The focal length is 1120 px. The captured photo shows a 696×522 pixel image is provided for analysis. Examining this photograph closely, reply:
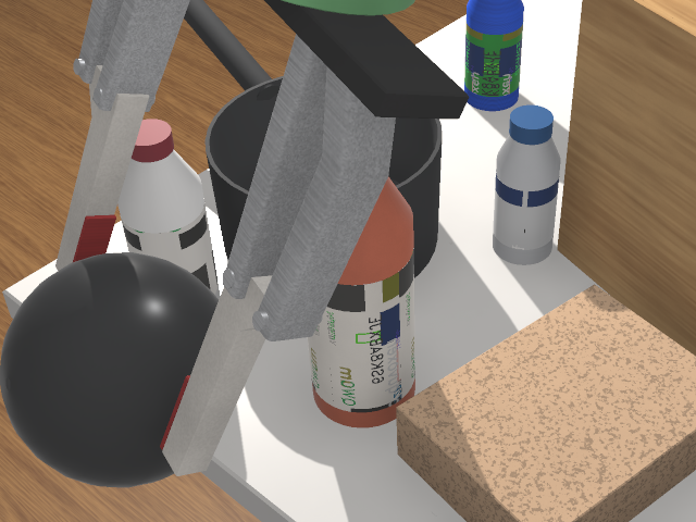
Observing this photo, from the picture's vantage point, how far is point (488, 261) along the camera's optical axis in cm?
83.7

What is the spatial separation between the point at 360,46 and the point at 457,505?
0.48 meters

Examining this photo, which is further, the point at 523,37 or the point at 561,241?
the point at 523,37

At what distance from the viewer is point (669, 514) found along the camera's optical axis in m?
0.66

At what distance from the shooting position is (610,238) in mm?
776

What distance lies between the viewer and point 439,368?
758 millimetres

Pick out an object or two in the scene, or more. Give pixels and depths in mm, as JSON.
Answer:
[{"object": "ball", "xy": [103, 364], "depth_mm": 290}, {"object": "bottle", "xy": [166, 206], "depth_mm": 730}, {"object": "box", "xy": [569, 420], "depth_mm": 659}]

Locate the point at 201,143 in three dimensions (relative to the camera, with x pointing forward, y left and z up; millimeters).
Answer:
(2496, 323, 261)

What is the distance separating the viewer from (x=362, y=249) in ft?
2.05

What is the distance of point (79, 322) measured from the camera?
0.965 ft

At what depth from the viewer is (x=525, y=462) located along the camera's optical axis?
63.7 centimetres

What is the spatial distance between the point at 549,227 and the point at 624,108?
0.13 m

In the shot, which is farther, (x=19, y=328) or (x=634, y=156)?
(x=634, y=156)

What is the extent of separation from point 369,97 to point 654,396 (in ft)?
1.65

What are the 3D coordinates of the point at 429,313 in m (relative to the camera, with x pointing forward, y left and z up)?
(0.798, -0.058, -0.038)

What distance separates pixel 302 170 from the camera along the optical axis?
0.25m

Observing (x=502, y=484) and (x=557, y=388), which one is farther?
(x=557, y=388)

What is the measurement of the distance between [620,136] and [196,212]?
11.13 inches
